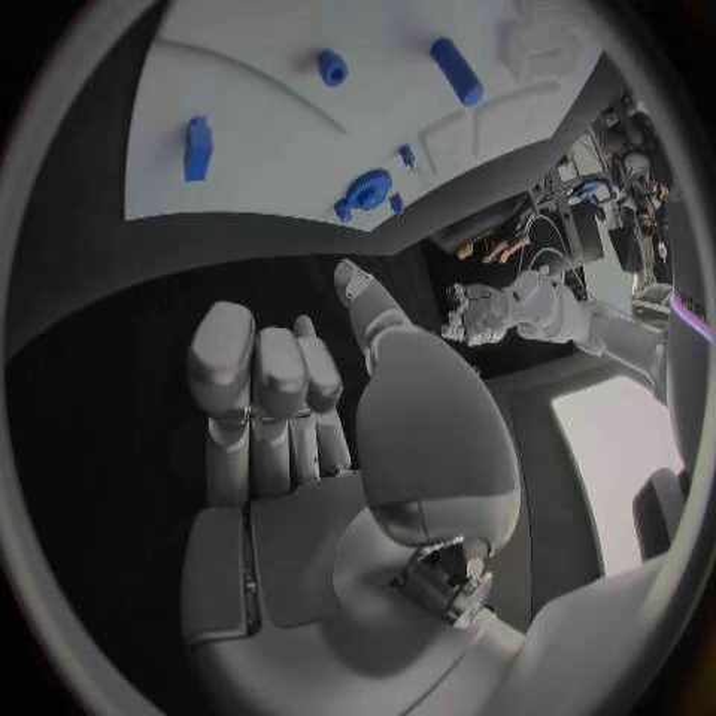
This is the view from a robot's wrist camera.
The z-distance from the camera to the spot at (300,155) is 13.4 cm.
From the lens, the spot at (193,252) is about 17.4 cm away.
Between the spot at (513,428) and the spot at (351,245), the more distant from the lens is the spot at (513,428).
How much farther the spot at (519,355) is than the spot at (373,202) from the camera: 194.4 cm.
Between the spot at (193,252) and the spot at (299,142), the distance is 15.4 cm.
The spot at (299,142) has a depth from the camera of 11.9 cm.
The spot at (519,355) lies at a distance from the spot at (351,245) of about 286.0 cm.
